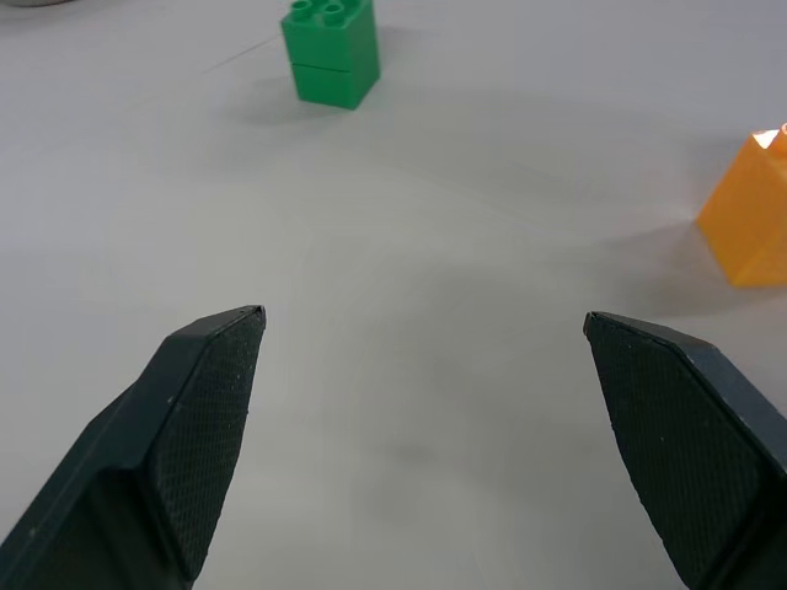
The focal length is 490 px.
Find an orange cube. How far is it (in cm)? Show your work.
Location: (742, 221)
Endpoints: (742, 148), (742, 285)
Size in the image = 285 - 148 = 137 px
Actual size ~ 4.4 cm
Distance = focal length * actual size / size in the image = 490 * 4.4 / 137 = 15.7 cm
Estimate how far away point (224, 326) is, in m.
0.082
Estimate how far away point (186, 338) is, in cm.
7.5
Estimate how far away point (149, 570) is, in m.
0.062
